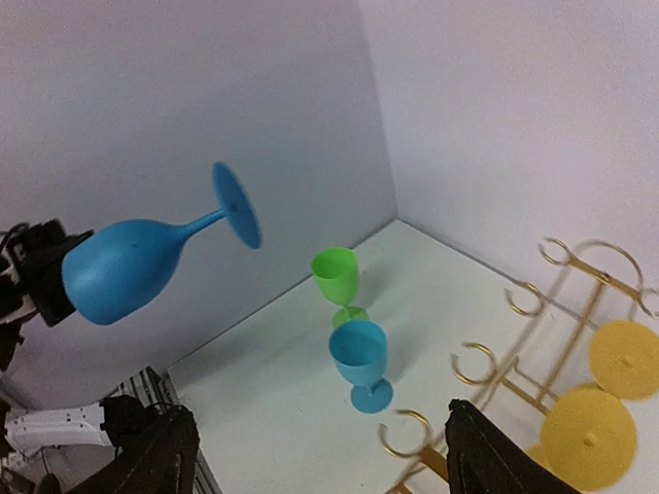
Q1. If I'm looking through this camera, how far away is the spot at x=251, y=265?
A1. 75.7 cm

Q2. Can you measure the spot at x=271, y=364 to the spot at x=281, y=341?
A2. 6.1 cm

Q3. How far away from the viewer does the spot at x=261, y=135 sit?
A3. 64.2 cm

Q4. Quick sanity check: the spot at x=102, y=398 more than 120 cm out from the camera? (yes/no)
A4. no

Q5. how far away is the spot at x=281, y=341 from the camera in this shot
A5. 72.0 cm

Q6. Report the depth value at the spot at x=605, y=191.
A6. 42.9 cm

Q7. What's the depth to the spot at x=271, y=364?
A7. 67.5 cm

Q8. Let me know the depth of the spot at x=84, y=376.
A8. 61.2 cm

